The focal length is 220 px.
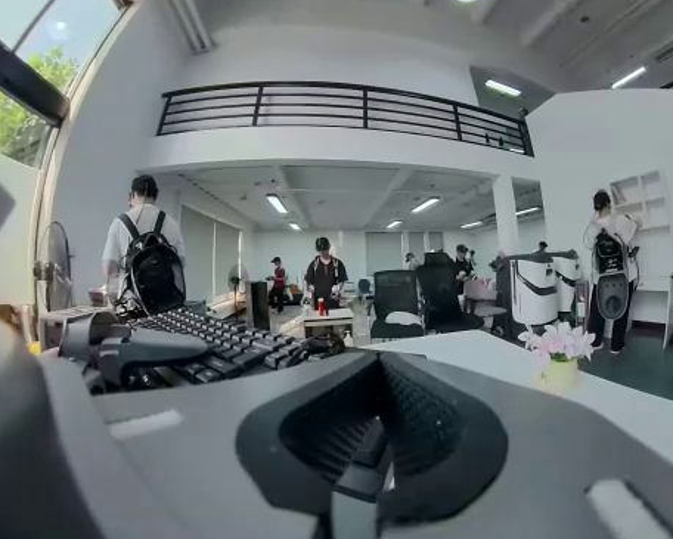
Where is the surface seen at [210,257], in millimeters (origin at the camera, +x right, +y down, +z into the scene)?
(-2653, -202, 4537)

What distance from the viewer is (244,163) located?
7.889ft

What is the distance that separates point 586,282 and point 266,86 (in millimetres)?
4666

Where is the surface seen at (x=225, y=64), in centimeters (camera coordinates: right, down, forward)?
(-178.6, -287.0, 239.6)

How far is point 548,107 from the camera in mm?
1867

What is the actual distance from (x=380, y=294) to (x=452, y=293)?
0.771 meters

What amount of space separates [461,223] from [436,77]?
3687mm

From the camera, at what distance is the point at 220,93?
240.8 centimetres

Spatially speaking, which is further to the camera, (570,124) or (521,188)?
(521,188)

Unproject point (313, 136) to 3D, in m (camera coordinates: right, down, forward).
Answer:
(-0.309, -1.505, 2.321)

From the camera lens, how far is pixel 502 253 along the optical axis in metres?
2.490

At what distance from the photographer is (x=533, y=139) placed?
2.308 metres

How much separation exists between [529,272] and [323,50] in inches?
159.08

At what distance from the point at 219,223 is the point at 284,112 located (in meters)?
3.108

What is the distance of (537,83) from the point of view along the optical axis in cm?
240.9

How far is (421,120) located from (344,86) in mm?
1170

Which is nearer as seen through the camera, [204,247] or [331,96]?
[331,96]

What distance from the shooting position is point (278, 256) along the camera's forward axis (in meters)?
5.864

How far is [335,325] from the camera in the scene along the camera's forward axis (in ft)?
9.237

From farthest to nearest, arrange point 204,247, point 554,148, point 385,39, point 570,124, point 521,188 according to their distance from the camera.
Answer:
point 204,247 → point 521,188 → point 385,39 → point 554,148 → point 570,124

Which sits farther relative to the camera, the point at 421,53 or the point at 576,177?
the point at 421,53

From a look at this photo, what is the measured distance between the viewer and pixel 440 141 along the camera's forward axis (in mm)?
2373

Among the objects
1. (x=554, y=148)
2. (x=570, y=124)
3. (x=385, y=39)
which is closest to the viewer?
(x=570, y=124)
